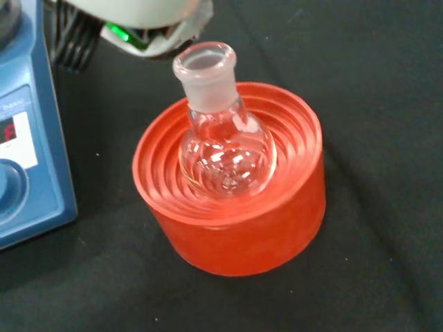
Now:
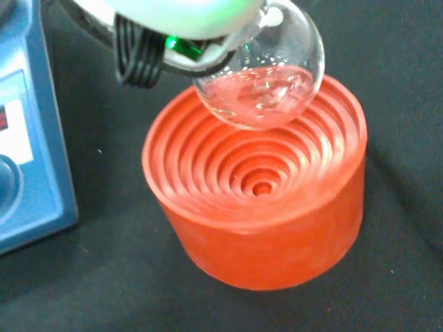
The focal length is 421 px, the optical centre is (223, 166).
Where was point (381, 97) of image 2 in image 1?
[348, 106]
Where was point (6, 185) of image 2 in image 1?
[14, 187]
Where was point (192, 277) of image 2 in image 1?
[176, 265]
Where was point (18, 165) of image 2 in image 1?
[24, 170]
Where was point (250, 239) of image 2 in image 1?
[220, 232]
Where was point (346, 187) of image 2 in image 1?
[301, 188]
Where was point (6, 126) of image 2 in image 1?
[14, 136]
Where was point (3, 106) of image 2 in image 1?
[11, 118]
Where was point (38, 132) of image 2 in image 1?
[41, 139]
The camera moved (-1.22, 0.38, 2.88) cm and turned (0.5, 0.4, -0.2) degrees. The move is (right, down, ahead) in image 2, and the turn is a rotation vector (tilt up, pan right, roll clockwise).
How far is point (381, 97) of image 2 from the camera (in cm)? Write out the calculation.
In image 1: (348, 106)
Lens distortion: small
Without the rotation = (348, 106) rotated by (-0.5, -0.4, 0.2) degrees = (345, 110)
Parallax in x = 345 - 381 = -36 px
Pixels from centre = 345 - 223 = 122 px
Depth = (focal length * move right - pixels from centre * move ahead) / parallax = (421 * (-1.22) - 122 * 2.88) / (-36) = (-513.62 - 351.36) / (-36) = -864.98 / (-36) = 24.0 cm
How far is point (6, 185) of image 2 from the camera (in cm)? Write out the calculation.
In image 1: (14, 187)
Lens distortion: small
Without the rotation = (14, 187) rotated by (-0.5, -0.4, 0.2) degrees = (10, 190)
Parallax in y = 190 - 185 = 5 px, too small to triangulate
Estimated depth: about 21.2 cm
